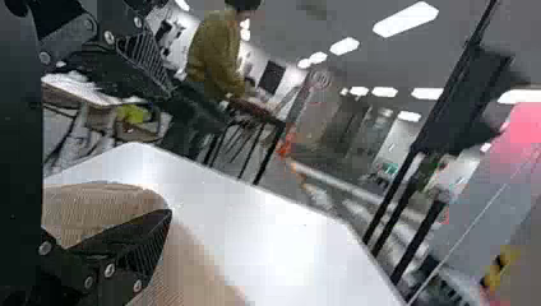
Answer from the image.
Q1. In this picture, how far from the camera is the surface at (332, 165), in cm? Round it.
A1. 603 cm

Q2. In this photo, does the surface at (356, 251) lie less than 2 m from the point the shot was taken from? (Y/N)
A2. Y

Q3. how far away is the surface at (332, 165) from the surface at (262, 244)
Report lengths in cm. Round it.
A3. 569 cm

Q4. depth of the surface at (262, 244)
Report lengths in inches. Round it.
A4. 19 in

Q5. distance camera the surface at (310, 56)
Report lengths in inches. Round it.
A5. 227 in

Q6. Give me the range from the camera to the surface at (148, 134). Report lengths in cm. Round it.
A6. 302 cm

